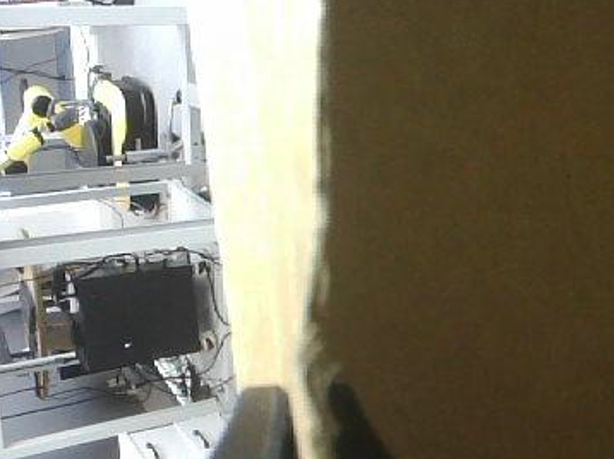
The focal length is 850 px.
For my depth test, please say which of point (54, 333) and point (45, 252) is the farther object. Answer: point (54, 333)
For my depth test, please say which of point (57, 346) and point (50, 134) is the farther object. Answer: point (50, 134)
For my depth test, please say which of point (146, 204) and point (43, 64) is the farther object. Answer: point (43, 64)
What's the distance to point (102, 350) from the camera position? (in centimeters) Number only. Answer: 279
